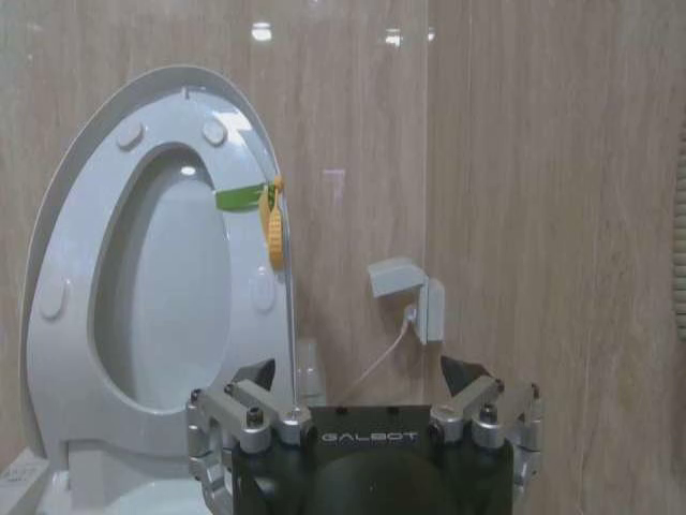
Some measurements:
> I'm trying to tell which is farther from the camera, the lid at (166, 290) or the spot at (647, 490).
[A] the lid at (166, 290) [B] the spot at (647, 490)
[A] the lid at (166, 290)
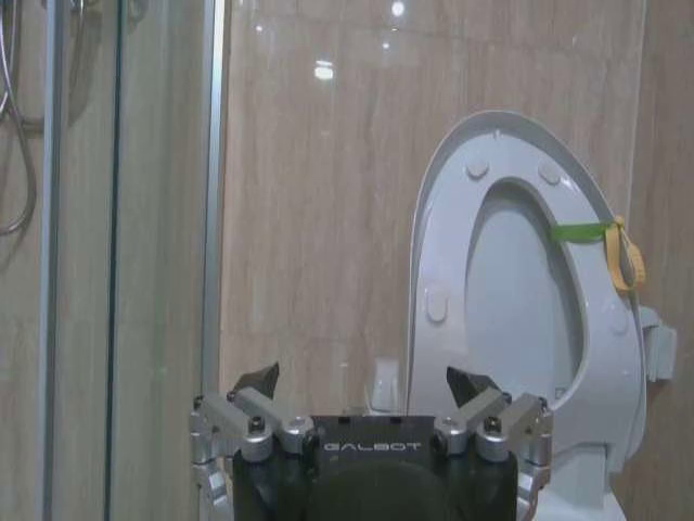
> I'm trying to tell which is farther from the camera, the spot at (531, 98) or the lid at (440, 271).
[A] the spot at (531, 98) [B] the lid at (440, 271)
[A] the spot at (531, 98)
